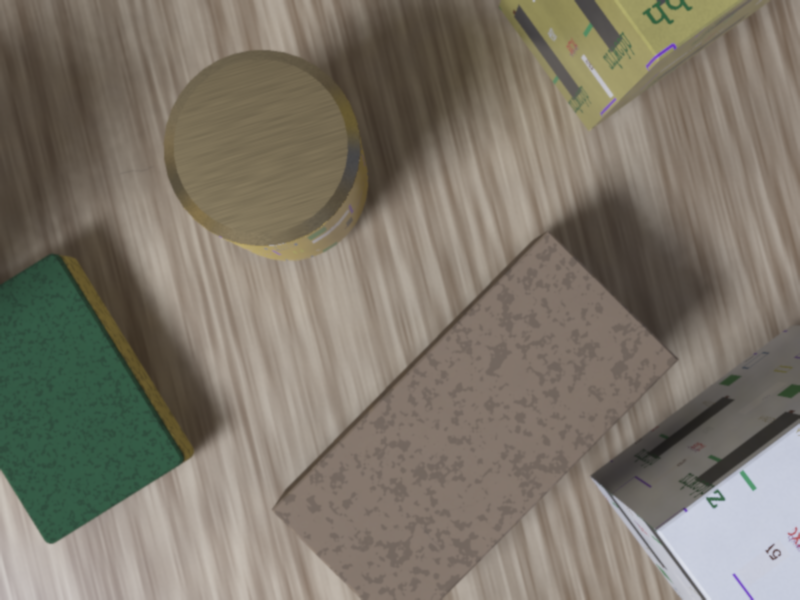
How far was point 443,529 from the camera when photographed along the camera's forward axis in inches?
20.71

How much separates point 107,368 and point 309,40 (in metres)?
0.160

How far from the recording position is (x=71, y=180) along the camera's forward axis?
593 mm

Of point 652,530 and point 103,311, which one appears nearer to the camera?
point 652,530

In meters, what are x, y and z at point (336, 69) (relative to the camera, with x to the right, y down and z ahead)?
(-0.027, -0.097, 0.594)

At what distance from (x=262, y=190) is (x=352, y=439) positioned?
4.25 inches

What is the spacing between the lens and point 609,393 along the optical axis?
52.7 centimetres

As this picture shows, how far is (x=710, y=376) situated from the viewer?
23.31 inches

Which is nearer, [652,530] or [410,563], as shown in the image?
[652,530]

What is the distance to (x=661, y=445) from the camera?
1.798 ft

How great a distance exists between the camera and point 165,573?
591mm

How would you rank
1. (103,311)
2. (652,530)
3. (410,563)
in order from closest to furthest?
(652,530) → (410,563) → (103,311)

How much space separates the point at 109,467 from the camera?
0.558m

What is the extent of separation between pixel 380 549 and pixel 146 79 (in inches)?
8.68

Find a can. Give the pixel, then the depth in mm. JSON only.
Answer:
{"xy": [267, 155], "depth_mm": 471}

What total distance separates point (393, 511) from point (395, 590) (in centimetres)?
2.9

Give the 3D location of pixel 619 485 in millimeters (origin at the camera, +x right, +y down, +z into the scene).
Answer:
(83, 70, 533)

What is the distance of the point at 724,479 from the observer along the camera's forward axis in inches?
17.20
